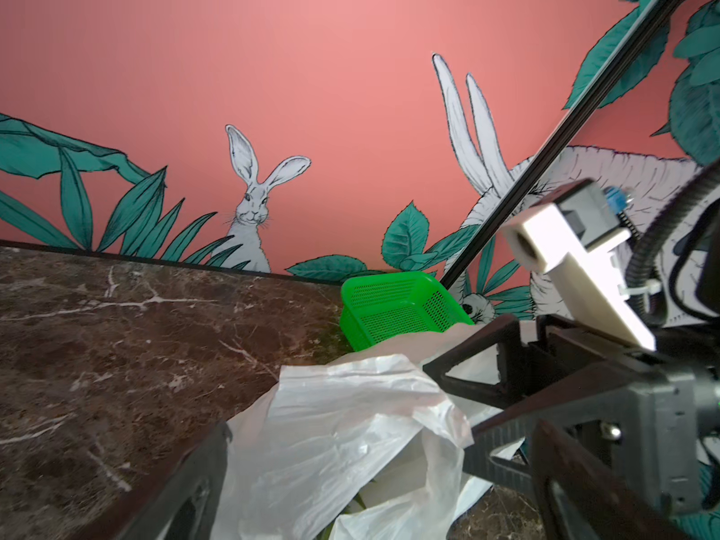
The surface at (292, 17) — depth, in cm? Looks like 46.9cm.
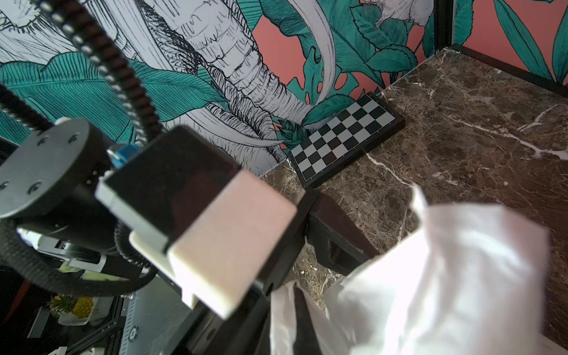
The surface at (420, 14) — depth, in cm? Looks like 54.7cm.
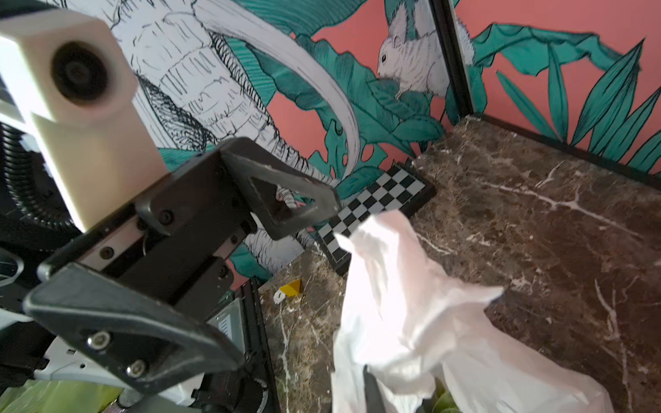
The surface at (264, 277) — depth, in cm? Looks like 82.0cm.
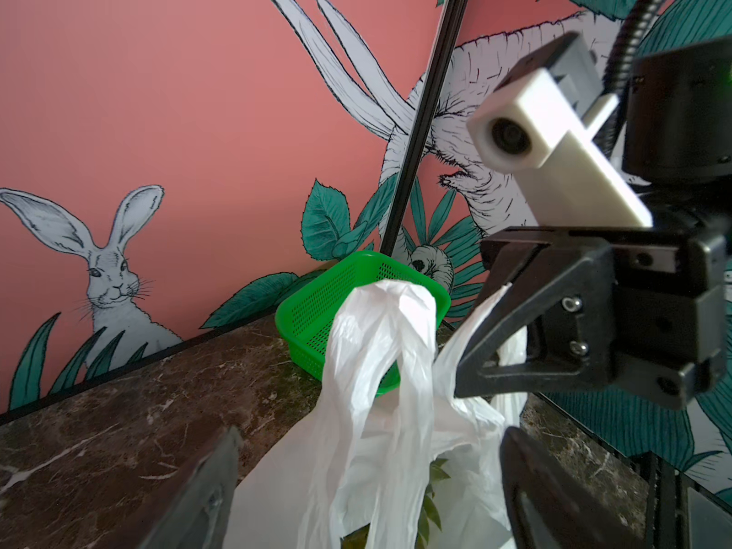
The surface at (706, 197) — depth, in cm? Looks like 16.9cm.
